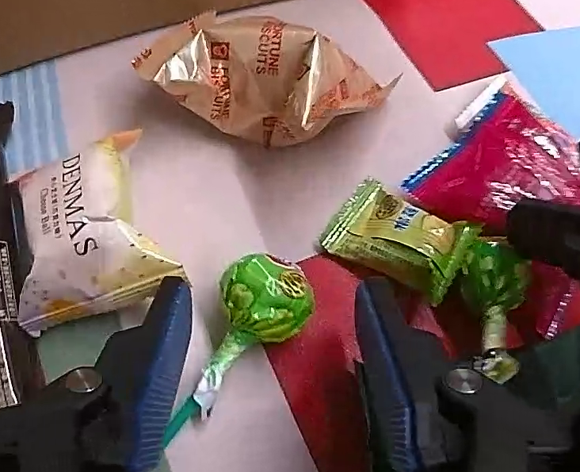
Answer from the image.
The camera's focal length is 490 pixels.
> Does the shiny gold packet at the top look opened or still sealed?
Still sealed
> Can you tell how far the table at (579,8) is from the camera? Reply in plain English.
The depth is 24.3 cm.
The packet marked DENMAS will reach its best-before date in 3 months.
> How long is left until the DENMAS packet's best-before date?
There are 3 months left until its best-before date.
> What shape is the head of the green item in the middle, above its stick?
It is round like a ball.
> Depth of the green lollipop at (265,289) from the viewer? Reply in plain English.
Its depth is about 12.4 cm.
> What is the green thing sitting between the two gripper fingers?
A wrapped lollipop
